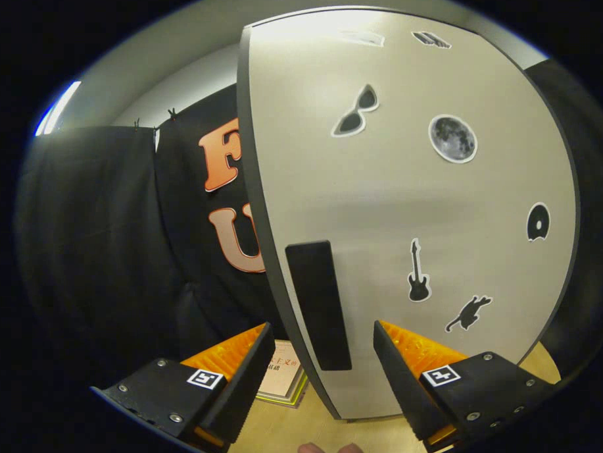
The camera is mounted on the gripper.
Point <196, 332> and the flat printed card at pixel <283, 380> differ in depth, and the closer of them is the flat printed card at pixel <283, 380>.
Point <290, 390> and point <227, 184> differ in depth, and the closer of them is point <290, 390>.
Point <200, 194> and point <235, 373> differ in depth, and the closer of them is point <235, 373>.
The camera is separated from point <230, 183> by 74.6 centimeters.
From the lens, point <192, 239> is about 83.5 centimeters away.
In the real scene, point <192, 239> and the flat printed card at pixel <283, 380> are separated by 70.5 centimeters, point to point.
